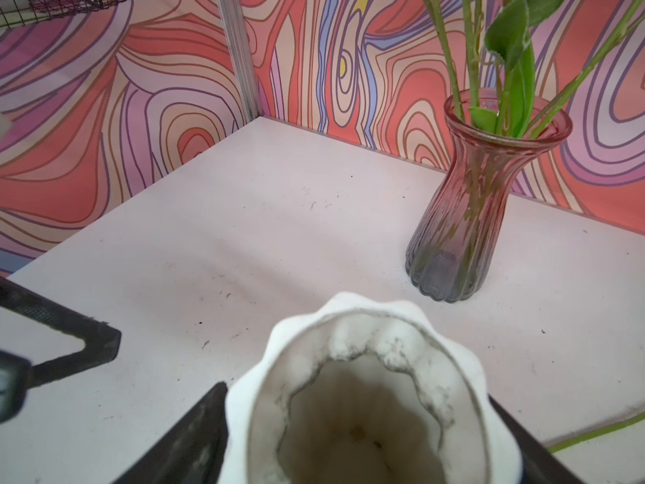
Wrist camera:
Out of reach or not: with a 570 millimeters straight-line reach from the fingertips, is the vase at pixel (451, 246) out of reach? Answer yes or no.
no
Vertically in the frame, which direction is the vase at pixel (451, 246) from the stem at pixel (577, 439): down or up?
up
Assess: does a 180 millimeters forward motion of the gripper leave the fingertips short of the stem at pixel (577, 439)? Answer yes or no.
no
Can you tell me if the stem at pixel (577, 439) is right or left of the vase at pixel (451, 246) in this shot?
right
